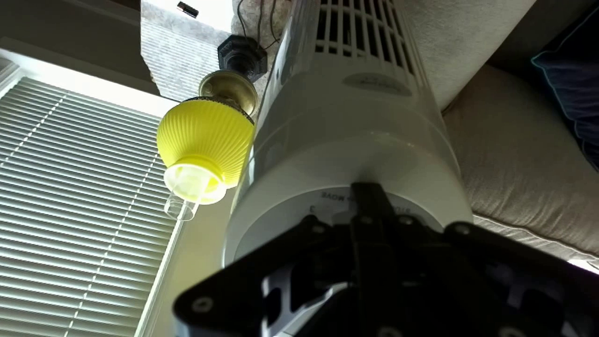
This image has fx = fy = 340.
1. Which has the larger depth value, point (398, 181) or point (54, 232)?
point (54, 232)
2. Check: point (408, 152) nearer than 70 mm to camera?
no
3. What is the depth value of point (68, 43), in mm? Leave out the unit.
1156
4. From where this photo was taken, how far away is point (444, 179), in mm? Leave out the unit.
166
5. Range to point (212, 297), in mm? Leave out the unit.
87
6. the camera and point (401, 77) less than 110 mm apart?
no
7. Taking depth into account, what's the distance between point (398, 181) and point (408, 152), in mm? Leave out the unit.
16
